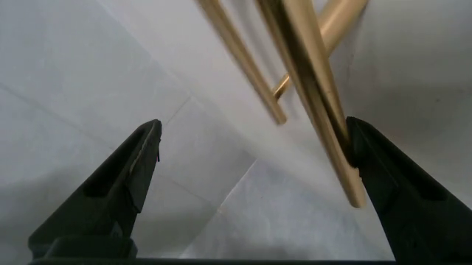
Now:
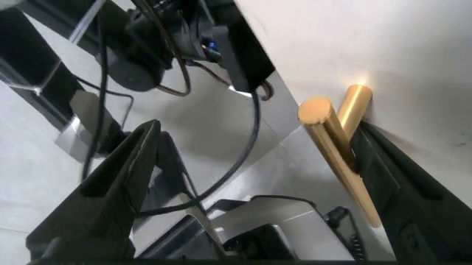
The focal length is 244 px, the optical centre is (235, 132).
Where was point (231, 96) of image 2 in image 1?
hidden
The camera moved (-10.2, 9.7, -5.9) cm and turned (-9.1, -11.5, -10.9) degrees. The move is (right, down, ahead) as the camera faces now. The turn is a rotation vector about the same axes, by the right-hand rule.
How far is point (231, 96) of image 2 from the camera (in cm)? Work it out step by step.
Match in image 1: hidden, so can't triangulate
Depth by eye ≈ 71.1 cm
